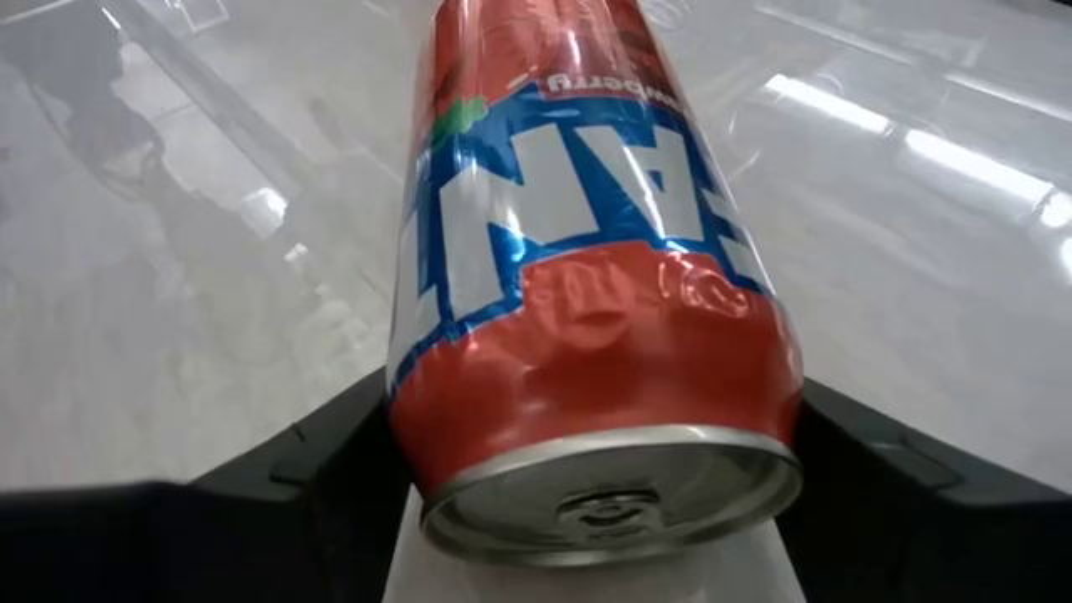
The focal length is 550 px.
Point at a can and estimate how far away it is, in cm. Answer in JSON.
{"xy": [593, 357], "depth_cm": 6.4}
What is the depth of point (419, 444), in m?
0.073
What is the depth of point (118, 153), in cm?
20.2
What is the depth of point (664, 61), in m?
0.108
